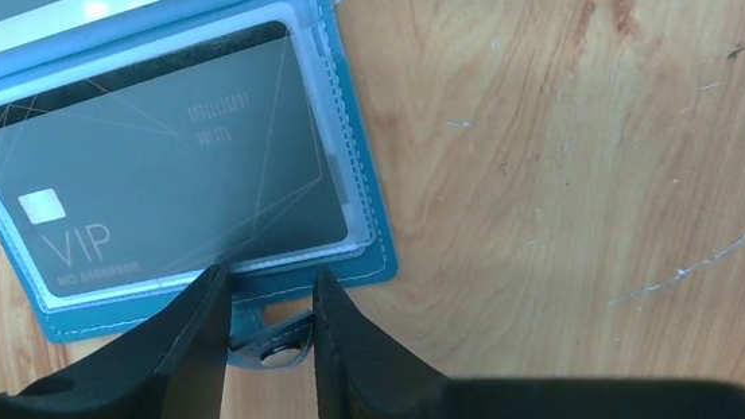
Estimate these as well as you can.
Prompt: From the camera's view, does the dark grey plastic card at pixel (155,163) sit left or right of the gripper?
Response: left

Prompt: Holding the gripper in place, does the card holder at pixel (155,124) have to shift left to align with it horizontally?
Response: No

